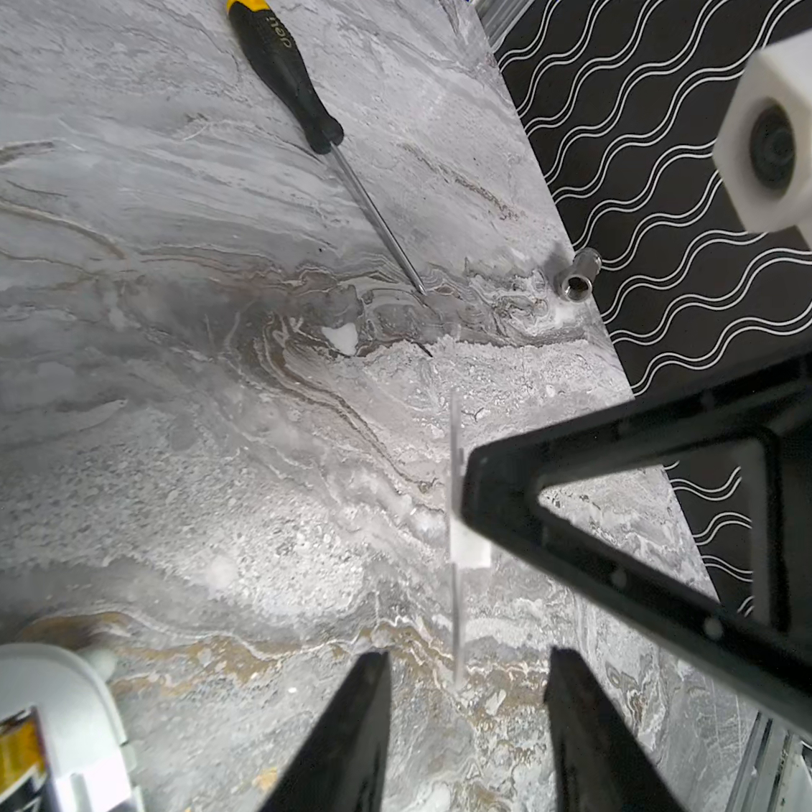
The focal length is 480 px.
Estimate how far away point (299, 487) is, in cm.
22.4
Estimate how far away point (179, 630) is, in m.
0.178
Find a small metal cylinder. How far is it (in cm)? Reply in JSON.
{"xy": [577, 276], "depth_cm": 41.2}
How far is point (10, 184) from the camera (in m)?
0.185
